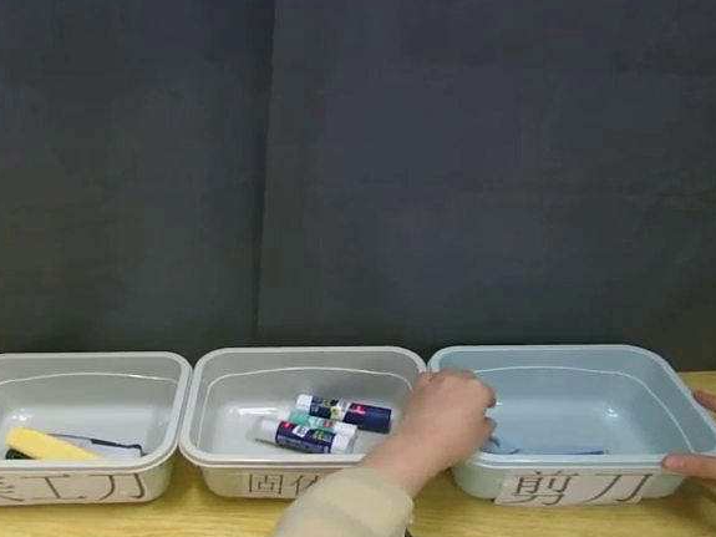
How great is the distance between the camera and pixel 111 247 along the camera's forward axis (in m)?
0.525

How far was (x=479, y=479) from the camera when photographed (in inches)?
20.02

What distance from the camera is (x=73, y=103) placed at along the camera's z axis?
436mm

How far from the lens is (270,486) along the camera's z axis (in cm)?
49.4

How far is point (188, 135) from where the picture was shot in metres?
0.468

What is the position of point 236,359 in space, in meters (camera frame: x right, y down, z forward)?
(-0.122, 0.101, 0.595)

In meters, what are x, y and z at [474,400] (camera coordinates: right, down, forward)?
(0.088, 0.112, 0.465)

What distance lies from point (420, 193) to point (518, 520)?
12.50 inches

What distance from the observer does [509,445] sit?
58.6cm

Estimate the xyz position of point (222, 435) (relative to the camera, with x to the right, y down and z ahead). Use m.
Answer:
(-0.136, 0.187, 0.586)

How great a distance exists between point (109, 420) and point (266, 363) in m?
0.174

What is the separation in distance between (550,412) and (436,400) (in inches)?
8.28

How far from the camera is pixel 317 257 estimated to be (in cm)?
54.3

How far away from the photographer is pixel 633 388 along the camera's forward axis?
25.10 inches

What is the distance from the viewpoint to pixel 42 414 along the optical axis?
0.582 meters

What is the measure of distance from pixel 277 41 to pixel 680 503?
527mm

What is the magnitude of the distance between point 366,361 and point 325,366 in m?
0.044
